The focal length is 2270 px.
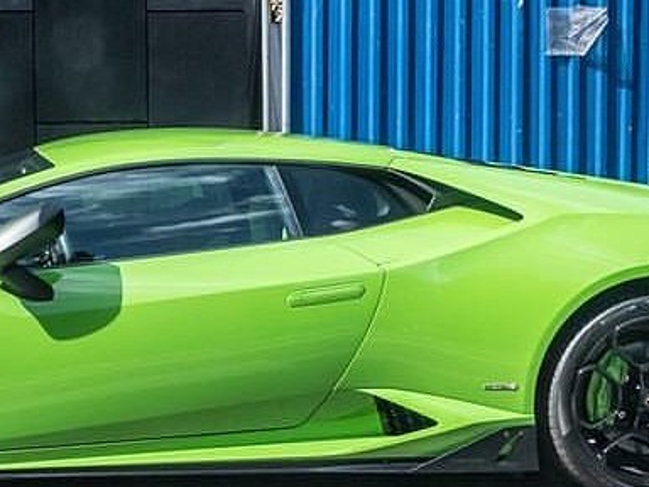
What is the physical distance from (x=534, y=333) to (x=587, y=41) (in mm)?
5160

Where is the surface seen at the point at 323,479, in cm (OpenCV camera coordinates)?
(0, 88, 852)

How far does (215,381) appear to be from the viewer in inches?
292

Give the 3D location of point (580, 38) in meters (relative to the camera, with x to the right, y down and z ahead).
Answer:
(1.39, -1.12, 12.58)

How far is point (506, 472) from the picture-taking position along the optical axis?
8382 mm

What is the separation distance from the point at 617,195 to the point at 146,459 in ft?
6.34

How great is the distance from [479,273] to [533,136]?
5050 millimetres

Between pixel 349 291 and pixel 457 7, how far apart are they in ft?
17.0

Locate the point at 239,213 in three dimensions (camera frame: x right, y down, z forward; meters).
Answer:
(-0.29, -0.10, 7.71)

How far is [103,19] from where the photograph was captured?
43.7 ft

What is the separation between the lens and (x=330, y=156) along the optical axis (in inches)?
311

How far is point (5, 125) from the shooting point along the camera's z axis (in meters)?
13.3

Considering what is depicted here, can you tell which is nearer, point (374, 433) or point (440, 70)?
point (374, 433)

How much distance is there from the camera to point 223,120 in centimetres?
1339

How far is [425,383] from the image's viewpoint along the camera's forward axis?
7613mm

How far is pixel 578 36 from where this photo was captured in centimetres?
1258

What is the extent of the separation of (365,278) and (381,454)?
592mm

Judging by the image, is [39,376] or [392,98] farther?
[392,98]

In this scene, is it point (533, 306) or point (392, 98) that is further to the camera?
point (392, 98)

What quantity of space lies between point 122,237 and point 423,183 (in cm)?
108

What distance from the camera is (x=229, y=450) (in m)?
7.50
